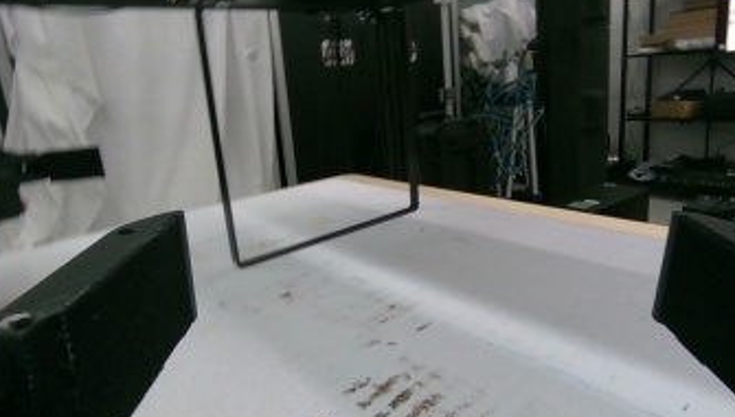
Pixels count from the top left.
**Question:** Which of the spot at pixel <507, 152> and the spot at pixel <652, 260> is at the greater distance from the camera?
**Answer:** spot at pixel <507, 152>

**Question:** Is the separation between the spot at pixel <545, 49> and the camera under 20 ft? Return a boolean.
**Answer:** true

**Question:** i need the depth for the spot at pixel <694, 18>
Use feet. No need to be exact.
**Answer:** 8

